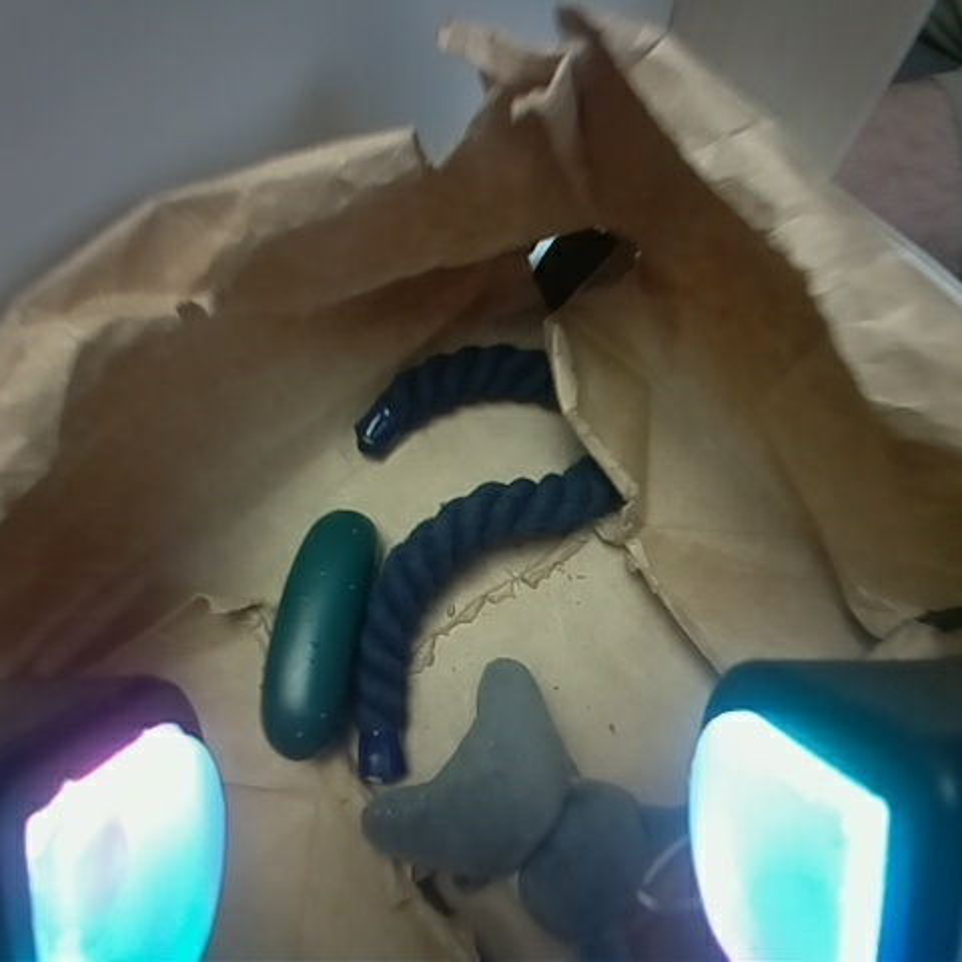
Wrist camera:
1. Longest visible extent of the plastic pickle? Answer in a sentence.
At full length, the plastic pickle measures close to 0.071 m.
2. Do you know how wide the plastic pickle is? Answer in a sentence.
A gripper closing on the plastic pickle needs an opening of about 0.024 m.
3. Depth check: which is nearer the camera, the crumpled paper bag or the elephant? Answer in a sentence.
Between the crumpled paper bag and the elephant, the lens is nearest to the elephant.
